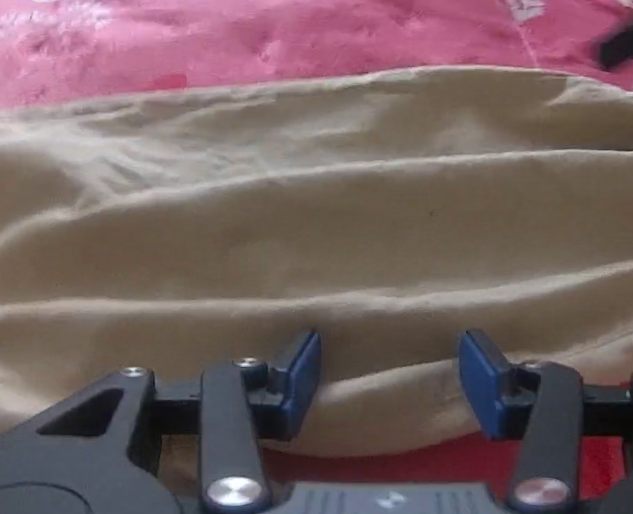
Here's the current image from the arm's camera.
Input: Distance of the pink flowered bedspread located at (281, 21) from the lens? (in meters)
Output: It's roughly 0.348 m from the lens.
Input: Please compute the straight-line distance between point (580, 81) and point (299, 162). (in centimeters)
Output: roughly 16.1 cm
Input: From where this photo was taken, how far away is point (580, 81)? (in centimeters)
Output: About 24.9 cm from the camera.
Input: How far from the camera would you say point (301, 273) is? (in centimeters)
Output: Depth: 18.3 cm.
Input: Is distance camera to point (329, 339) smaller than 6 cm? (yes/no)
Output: No
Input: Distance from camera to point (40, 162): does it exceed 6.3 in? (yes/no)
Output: Yes
